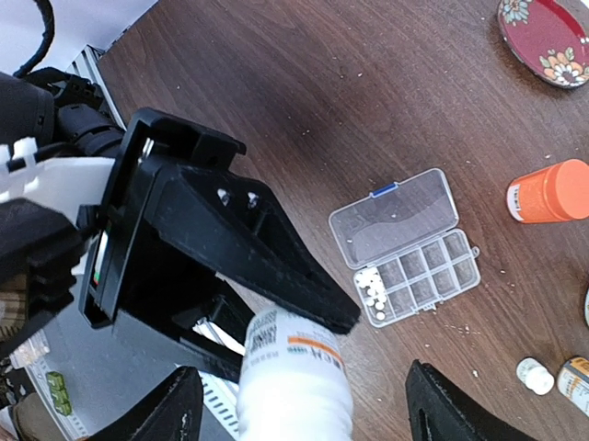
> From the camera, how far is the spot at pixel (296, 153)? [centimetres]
35.0 cm
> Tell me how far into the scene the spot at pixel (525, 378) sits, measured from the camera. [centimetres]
25.7 cm
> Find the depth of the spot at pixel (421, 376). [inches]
3.1 in
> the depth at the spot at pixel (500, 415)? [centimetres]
28.3 cm
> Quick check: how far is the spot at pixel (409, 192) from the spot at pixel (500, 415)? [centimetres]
31.3 cm
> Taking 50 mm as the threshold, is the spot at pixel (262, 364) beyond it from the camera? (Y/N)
Y
